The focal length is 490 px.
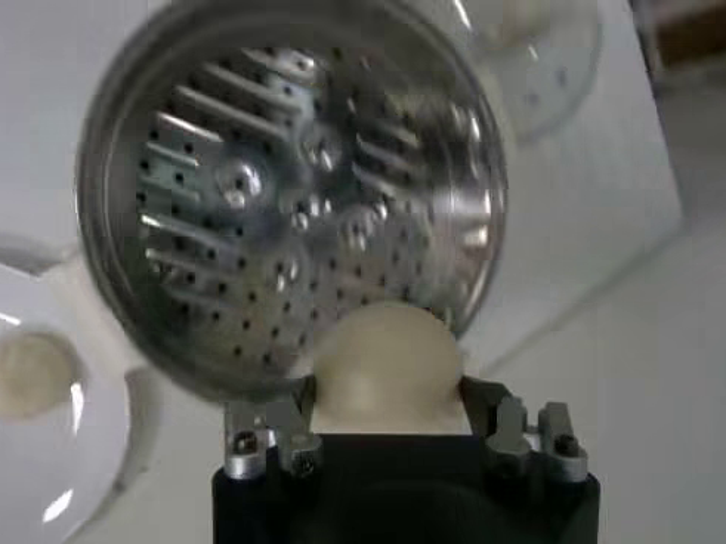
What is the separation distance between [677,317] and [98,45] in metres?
0.800

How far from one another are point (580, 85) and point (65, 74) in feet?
1.881

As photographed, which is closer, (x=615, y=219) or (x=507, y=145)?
(x=507, y=145)

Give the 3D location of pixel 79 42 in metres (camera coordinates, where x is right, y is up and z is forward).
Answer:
(-0.258, 0.208, 0.438)

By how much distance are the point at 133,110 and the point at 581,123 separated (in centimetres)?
53.9

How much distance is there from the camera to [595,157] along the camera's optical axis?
63.5cm

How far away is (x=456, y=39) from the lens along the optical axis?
55.3 cm

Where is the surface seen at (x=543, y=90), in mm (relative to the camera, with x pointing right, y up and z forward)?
(222, 223, 593)

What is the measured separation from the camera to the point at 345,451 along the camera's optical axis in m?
0.158

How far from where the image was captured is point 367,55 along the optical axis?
35.6 centimetres

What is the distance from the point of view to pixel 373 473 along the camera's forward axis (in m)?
0.147

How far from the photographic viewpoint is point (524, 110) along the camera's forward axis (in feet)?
1.940

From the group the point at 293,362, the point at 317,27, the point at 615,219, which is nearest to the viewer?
the point at 317,27

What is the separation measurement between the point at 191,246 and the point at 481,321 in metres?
0.395

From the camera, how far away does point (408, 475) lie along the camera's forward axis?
14.7cm

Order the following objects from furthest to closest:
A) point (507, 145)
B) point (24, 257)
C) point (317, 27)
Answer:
1. point (507, 145)
2. point (24, 257)
3. point (317, 27)

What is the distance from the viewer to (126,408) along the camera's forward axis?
0.487 metres

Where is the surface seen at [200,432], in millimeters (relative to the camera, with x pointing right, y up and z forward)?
(-177, -175, 525)

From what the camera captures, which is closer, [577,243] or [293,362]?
[293,362]

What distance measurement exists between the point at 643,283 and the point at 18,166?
780mm

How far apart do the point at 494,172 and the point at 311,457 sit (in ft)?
0.901

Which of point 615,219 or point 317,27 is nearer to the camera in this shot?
point 317,27

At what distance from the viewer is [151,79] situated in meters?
0.289
